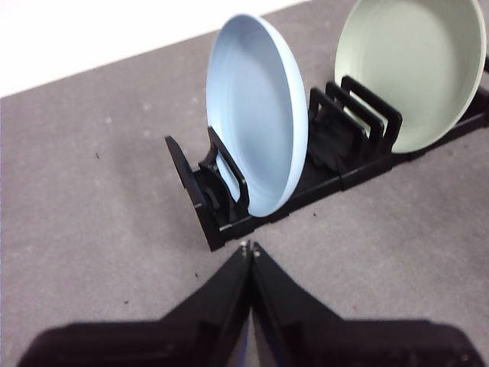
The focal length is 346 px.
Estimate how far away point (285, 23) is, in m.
0.712
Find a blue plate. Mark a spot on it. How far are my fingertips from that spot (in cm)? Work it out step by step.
Where the fingertips would meet: at (252, 266), depth ≈ 12.3 cm
Blue plate: at (260, 145), depth ≈ 38.3 cm
Forward = object depth - fingertip depth = 38.3 - 12.3 = 26.0 cm
Right of the fingertips ≈ 1.0 cm
Down from the fingertips ≈ -7.2 cm
Straight-line distance = √(forward² + right² + down²) = √(26.0² + 1.0² + (-7.2)²) = 27.0 cm
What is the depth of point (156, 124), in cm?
53.9
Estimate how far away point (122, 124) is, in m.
0.549
